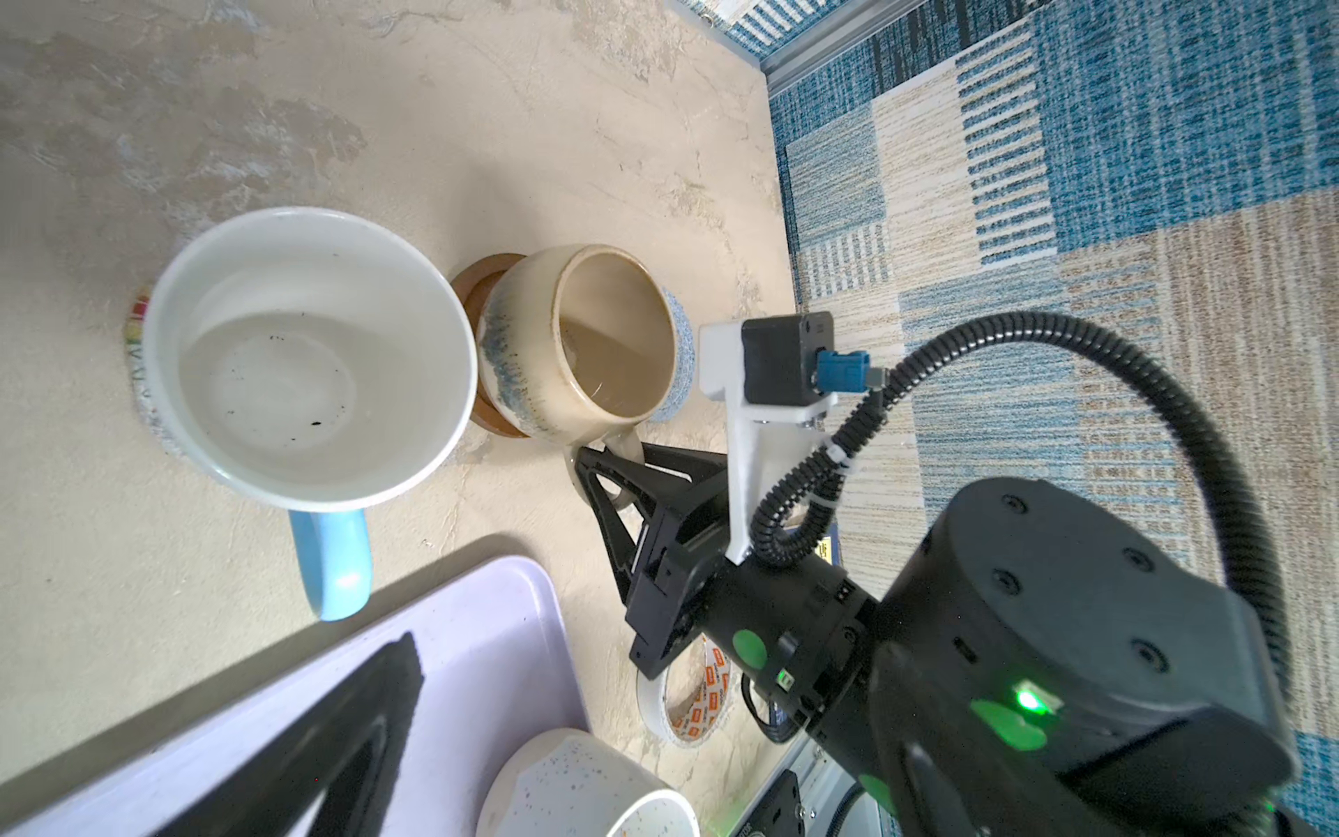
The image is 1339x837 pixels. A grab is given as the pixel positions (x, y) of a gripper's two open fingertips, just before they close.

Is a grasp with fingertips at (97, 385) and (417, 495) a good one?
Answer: Yes

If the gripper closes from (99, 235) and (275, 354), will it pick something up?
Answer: Yes

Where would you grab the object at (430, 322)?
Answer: [[106, 319], [389, 508]]

